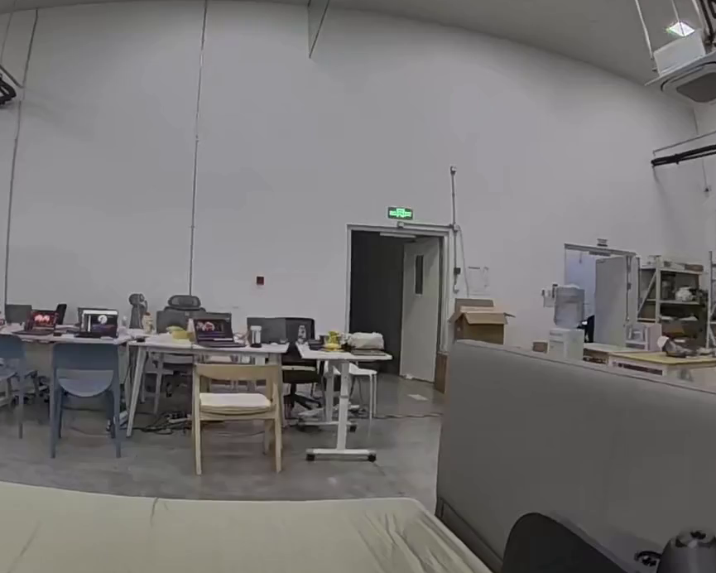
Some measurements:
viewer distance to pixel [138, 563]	0.85 metres
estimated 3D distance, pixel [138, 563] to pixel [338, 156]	6.08 metres
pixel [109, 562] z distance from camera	0.83 metres
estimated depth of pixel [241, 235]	5.99 metres
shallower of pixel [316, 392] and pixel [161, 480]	pixel [161, 480]
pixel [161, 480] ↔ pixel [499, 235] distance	6.06 metres
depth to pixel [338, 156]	6.42 metres
